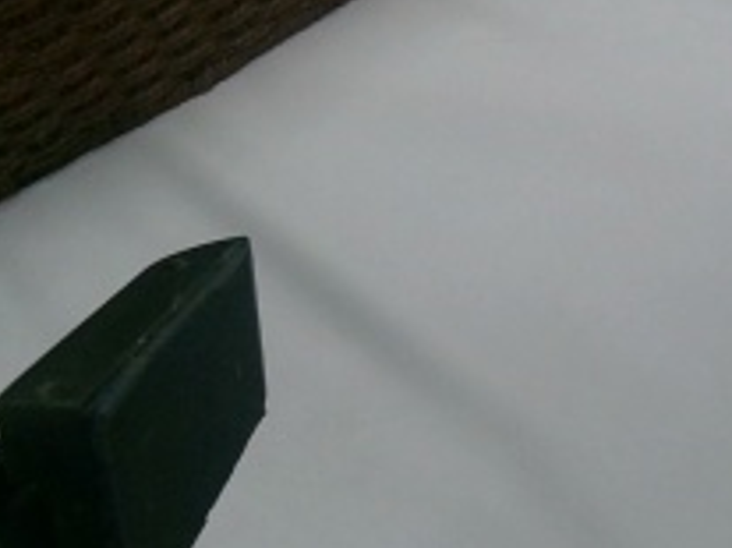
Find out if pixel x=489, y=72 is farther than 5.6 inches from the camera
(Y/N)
Y

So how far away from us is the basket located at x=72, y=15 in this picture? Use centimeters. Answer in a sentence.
From the lens, the basket located at x=72, y=15 is about 34.9 centimeters away.

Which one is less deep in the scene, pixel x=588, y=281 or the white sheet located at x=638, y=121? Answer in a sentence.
Between pixel x=588, y=281 and the white sheet located at x=638, y=121, the one that comes first in depth is pixel x=588, y=281.

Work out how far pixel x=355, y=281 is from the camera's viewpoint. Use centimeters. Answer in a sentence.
The camera is separated from pixel x=355, y=281 by 29.4 centimeters.

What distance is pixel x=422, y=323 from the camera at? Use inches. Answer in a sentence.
Pixel x=422, y=323 appears at a camera distance of 10.8 inches.

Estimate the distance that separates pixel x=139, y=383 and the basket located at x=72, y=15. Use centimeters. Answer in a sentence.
The 3D distance between pixel x=139, y=383 and the basket located at x=72, y=15 comes to 31.7 centimeters.

